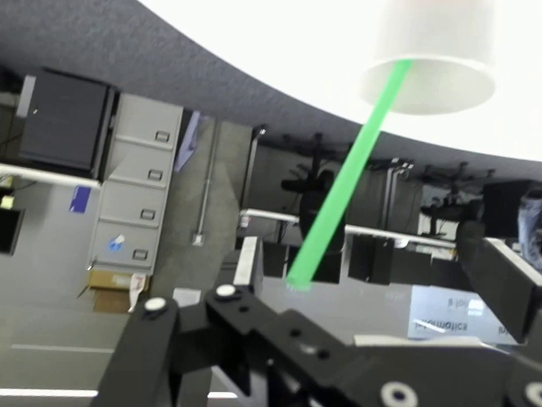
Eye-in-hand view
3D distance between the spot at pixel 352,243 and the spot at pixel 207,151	1.69 m
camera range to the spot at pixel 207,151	3.27 m
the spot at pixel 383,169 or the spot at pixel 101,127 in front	The spot at pixel 101,127
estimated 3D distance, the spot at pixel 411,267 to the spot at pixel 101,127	3.17 m
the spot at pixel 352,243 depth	3.85 m
